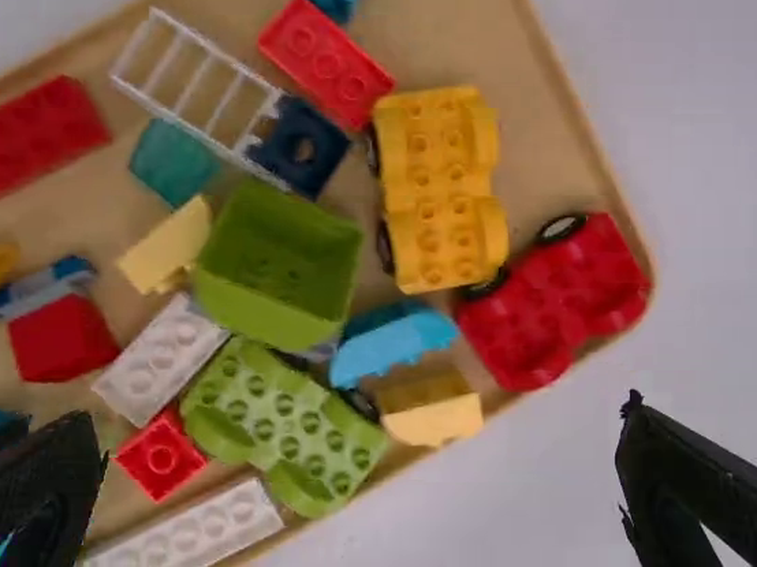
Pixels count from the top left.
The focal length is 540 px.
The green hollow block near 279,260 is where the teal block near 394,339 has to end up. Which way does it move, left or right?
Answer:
Left
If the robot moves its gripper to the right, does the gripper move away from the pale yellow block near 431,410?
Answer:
No
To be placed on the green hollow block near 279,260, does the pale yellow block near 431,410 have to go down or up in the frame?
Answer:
Up
